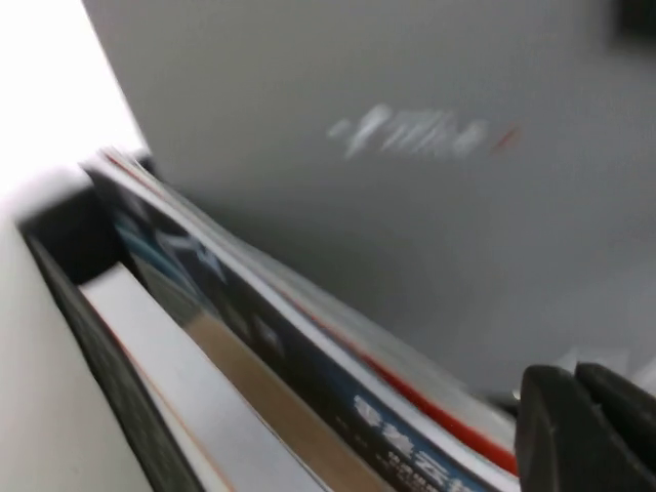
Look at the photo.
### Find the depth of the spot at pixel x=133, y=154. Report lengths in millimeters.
roughly 272 millimeters

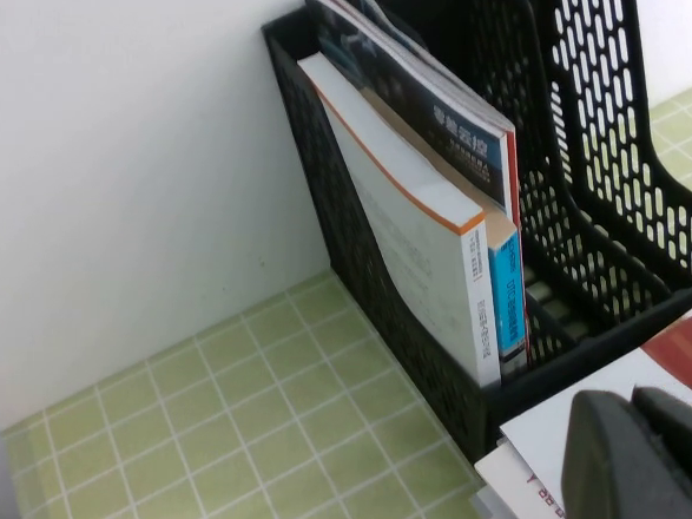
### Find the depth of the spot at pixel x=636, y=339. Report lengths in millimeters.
roughly 502 millimeters

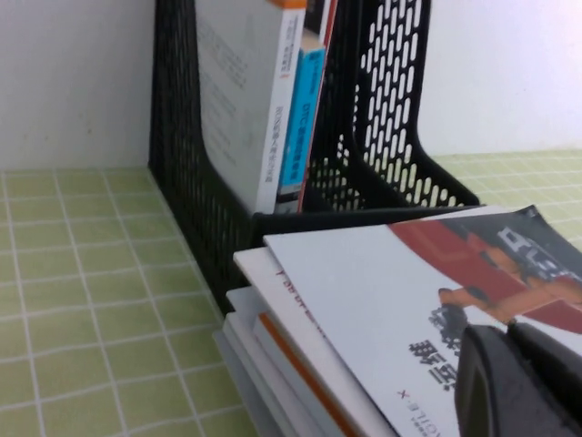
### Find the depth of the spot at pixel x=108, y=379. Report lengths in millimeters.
roughly 400 millimeters

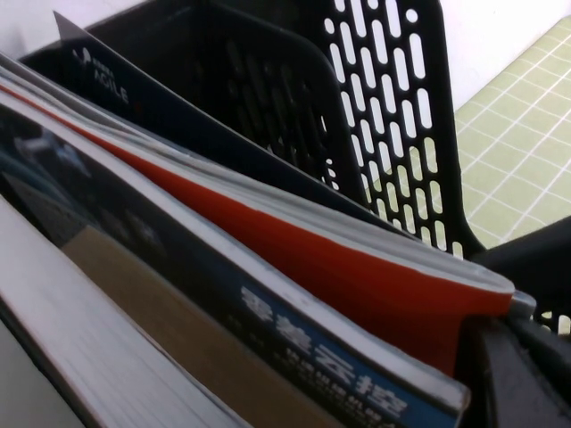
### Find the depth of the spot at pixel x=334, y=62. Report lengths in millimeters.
roughly 317 millimeters

